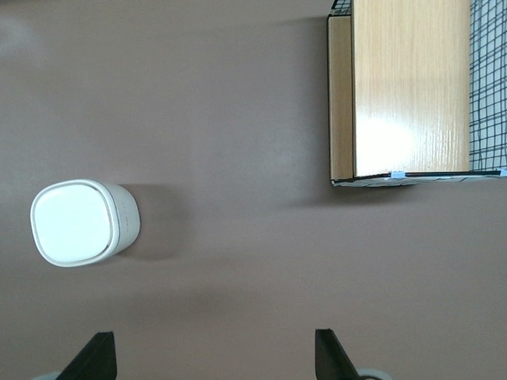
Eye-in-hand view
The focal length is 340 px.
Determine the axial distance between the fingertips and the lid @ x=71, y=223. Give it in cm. 35.6 cm in the pointing direction.
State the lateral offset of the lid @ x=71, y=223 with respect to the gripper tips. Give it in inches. It's 9.8 in to the left.
